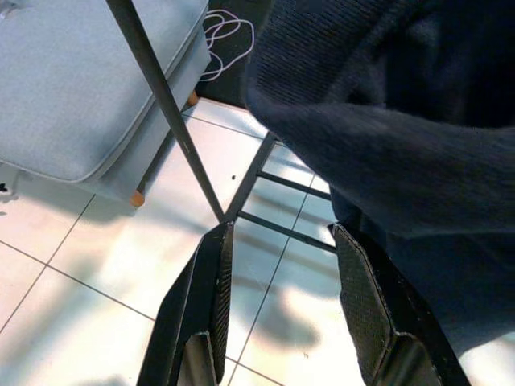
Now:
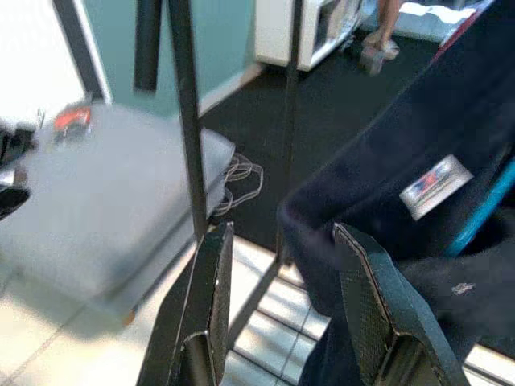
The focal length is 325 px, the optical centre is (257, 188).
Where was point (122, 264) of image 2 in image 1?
[105, 144]
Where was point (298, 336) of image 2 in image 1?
[306, 195]
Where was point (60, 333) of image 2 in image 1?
[78, 220]
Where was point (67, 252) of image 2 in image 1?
[43, 139]
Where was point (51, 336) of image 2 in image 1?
[70, 224]
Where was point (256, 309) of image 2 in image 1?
[259, 175]
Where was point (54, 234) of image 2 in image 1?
[23, 122]
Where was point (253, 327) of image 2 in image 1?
[258, 191]
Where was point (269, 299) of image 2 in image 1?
[271, 163]
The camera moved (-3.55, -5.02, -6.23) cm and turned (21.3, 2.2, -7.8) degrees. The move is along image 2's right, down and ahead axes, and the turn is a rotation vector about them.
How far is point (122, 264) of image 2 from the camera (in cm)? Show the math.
In image 1: (105, 144)
Lens distortion: small
Without the rotation = (105, 144) rotated by (-21.3, -2.2, 7.8) degrees = (87, 244)
Shift in x = 87 - 122 = -35 px
Pixels from centre = 87 - 257 = -170 px
Depth = (focal length * move right - pixels from centre * move ahead) / shift = (325 * (-3.55) - (-170) * (-6.23)) / (-35) = (-1153.75 - 1059.1) / (-35) = -2212.85 / (-35) = 63.2 cm
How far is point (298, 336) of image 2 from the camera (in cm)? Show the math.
In image 1: (306, 195)
Lens distortion: small
Without the rotation = (306, 195) rotated by (-21.3, -2.2, 7.8) degrees = (287, 329)
Shift in x = 287 - 298 = -11 px
Pixels from centre = 287 - 257 = 30 px
Depth = (focal length * move right - pixels from centre * move ahead) / shift = (325 * (-3.55) - 30 * (-6.23)) / (-11) = (-1153.75 - (-186.9)) / (-11) = -966.85 / (-11) = 87.9 cm
